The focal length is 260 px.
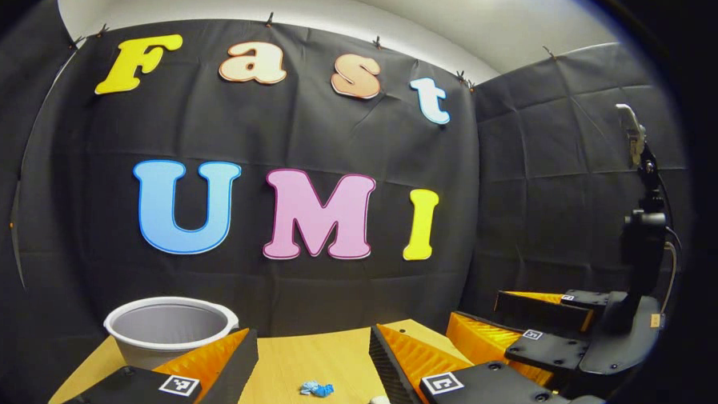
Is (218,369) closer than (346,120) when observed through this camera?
Yes

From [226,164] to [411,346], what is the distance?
66.9cm

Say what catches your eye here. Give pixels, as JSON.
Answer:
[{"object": "grey garbage bin", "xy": [170, 328]}, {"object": "cable", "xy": [674, 265]}]

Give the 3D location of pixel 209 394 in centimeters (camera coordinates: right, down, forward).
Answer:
(-4.8, 7.7, 5.3)

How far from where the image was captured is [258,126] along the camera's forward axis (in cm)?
67.3

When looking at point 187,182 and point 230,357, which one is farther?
point 187,182

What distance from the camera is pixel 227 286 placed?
603 mm

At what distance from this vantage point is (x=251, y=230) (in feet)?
2.139

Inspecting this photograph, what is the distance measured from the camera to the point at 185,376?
6.0 cm

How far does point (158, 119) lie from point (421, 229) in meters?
0.937

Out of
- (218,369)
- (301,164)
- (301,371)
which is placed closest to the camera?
(218,369)

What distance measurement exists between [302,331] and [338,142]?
0.682 m

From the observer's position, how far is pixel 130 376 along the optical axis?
0.040 meters

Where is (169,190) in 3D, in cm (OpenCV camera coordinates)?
(-49.9, -4.5, 54.6)

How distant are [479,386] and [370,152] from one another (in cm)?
80.6

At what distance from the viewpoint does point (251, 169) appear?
2.171 ft

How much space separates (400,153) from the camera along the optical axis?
34.28 inches

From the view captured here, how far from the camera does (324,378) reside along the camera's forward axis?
1.456ft
